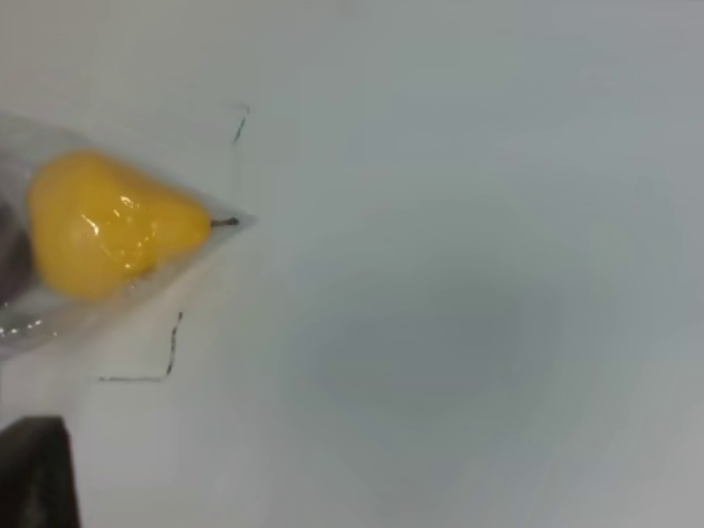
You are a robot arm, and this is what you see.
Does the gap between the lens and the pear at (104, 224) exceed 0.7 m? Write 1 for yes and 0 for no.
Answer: 0
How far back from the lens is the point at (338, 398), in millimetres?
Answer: 455 mm
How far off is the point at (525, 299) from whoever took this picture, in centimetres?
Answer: 49.1 cm
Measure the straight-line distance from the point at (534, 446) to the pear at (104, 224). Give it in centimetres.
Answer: 24.1 cm
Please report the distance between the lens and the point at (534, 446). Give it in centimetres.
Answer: 43.1 cm
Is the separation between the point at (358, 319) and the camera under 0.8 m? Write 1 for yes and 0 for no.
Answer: 1
